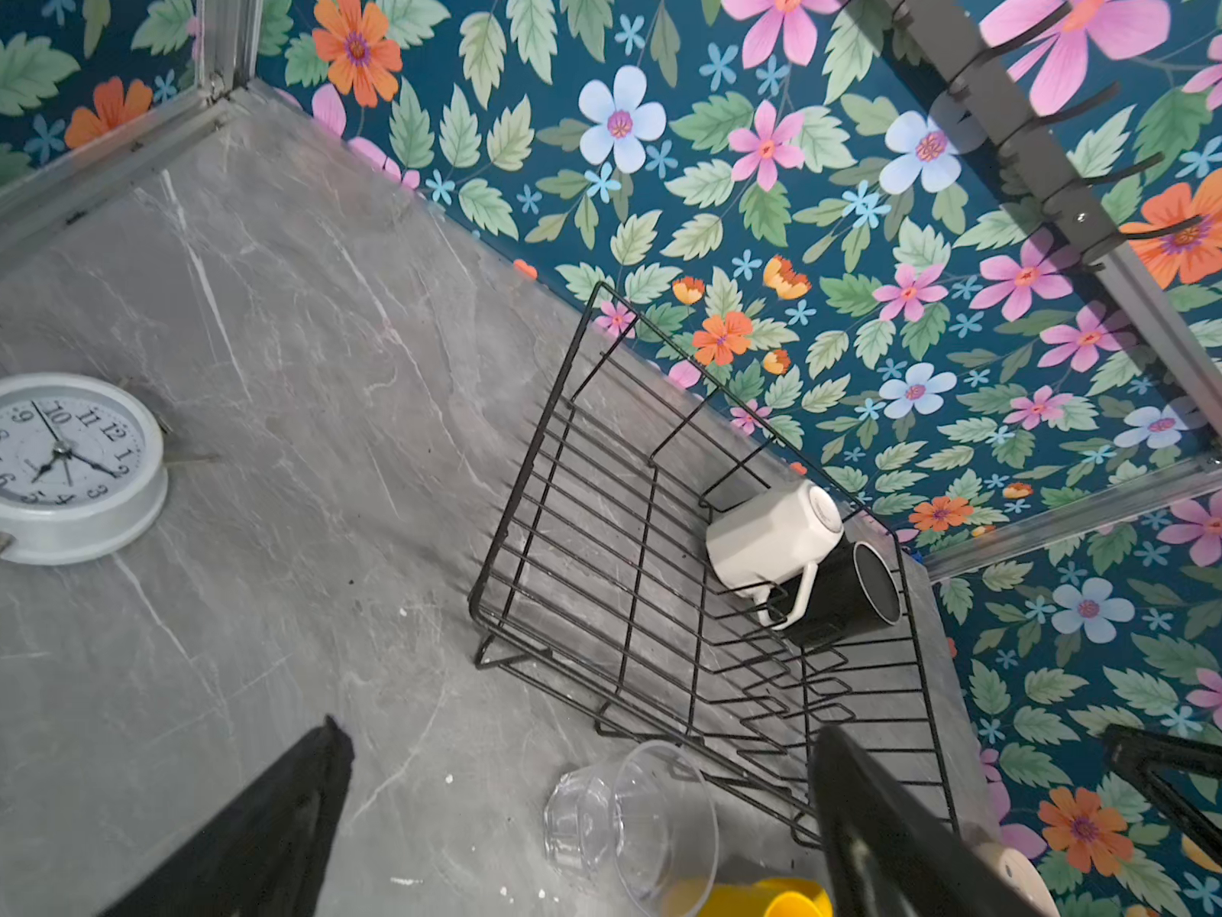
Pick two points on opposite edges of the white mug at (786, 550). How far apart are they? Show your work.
Actual size ~ 12.1 cm
Endpoints: (728, 587), (839, 518)
Size in pixels = sqrt((839 - 728)**2 + (587 - 518)**2) = 131 px
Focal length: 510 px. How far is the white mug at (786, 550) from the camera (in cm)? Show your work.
Distance from the camera = focal length * actual size / size in pixels = 510 * 12.1 / 131 = 47.1 cm
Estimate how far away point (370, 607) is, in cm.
34.9
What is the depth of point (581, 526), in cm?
48.5
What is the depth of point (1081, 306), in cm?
57.5
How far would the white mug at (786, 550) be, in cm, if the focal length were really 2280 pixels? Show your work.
Distance from the camera = focal length * actual size / size in pixels = 2280 * 12.1 / 131 = 210.6 cm
